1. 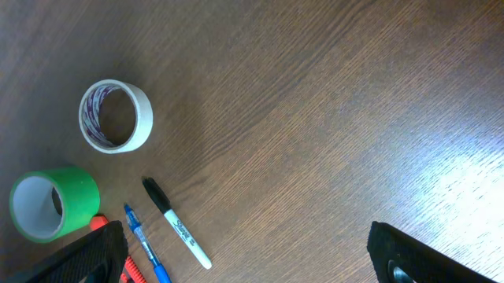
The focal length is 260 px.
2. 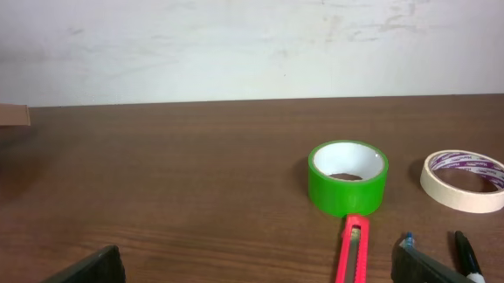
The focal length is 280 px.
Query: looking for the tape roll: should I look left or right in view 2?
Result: right
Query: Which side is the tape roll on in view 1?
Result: left
